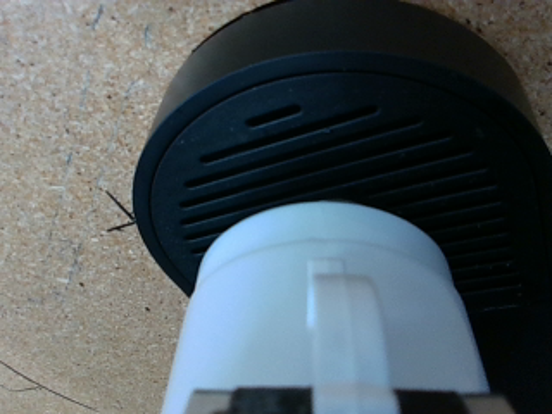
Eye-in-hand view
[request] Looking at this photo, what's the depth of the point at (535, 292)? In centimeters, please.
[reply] 16.6 centimeters
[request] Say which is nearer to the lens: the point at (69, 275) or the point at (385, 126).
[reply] The point at (385, 126)
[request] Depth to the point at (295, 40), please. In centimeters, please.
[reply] 11.8 centimeters
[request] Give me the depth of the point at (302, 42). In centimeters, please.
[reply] 11.7 centimeters
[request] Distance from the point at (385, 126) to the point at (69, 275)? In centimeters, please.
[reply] 16.5 centimeters
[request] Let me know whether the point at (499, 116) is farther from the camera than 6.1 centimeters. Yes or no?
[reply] Yes
